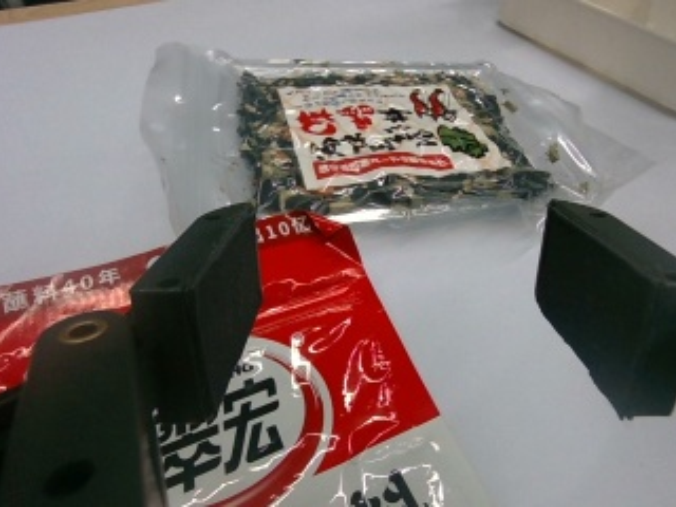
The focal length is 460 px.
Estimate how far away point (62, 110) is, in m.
0.269
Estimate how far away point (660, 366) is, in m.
0.077
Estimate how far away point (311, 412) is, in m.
0.166
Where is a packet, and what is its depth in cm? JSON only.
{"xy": [360, 142], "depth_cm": 26.3}
